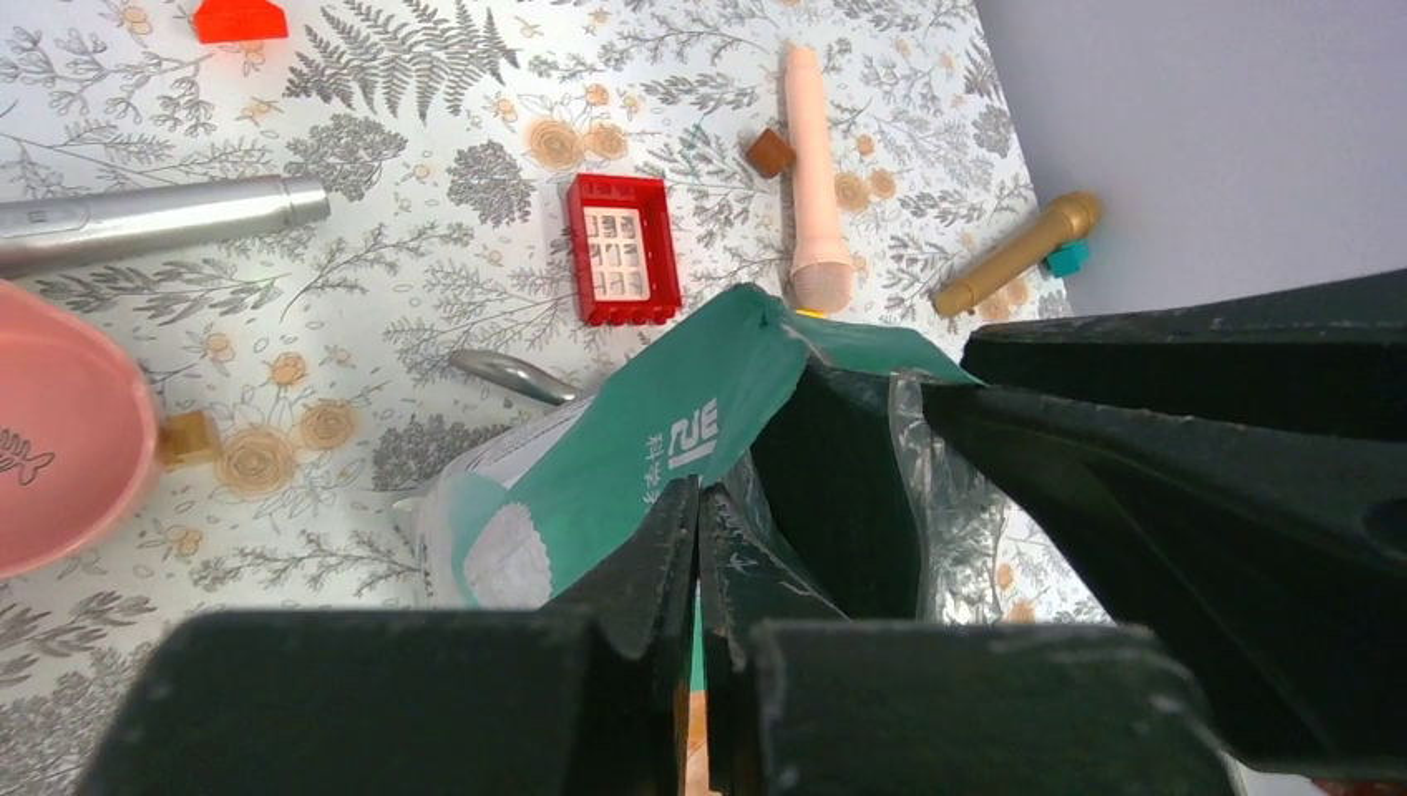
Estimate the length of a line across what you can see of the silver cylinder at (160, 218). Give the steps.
Actual size: about 3.2 cm
Edge pixels: (155, 187), (166, 247)
Apparent size = sqrt((166 - 155)^2 + (247 - 187)^2) = 61 px
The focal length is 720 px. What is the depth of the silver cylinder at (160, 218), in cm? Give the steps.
Distance from the camera = focal length * actual size / apparent size = 720 * 3.2 / 61 = 37.8 cm
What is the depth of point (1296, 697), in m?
0.101
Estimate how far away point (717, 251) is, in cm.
55.9
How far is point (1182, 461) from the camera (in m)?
0.095
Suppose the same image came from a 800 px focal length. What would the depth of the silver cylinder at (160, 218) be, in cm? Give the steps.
Distance from the camera = focal length * actual size / apparent size = 800 * 3.2 / 61 = 42.0 cm
